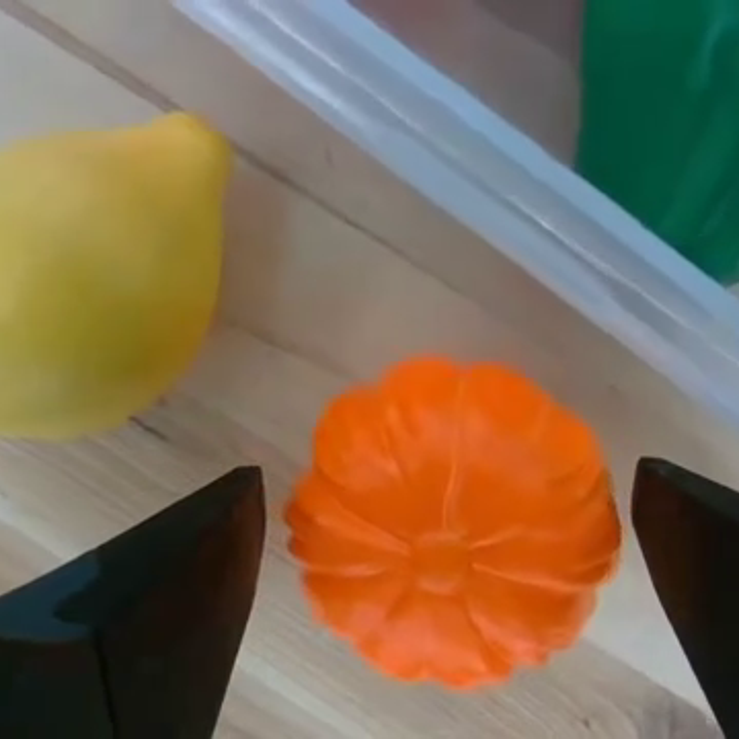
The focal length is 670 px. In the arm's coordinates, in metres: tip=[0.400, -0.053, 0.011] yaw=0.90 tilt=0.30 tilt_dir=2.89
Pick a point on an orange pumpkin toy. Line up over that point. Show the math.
Orange pumpkin toy: pixel (452, 520)
Spot straight below the gripper: (446, 492)
Gap right in the image ≈ 0.001 m
Gap up in the image ≈ 0.000 m
Image right, in the arm's axes = (cos(yaw), sin(yaw)) = (cos(0.90), sin(0.90)) = (0.622, 0.783)
Image up, in the arm's axes = (-sin(yaw), cos(yaw)) = (-0.783, 0.622)
Move = gap right × image right + gap up × image up = 0.001 × (0.622, 0.783) + 0.000 × (-0.783, 0.622) = (0.001, 0.001) m
Goal = tip + move = (0.400, -0.053) + (0.001, 0.001) = (0.401, -0.052) m
Distance to move = √(0.001² + 0.001²) = 0.001 m
Already lined up (within 0.02 m)? 0.001 < 0.02, so yes
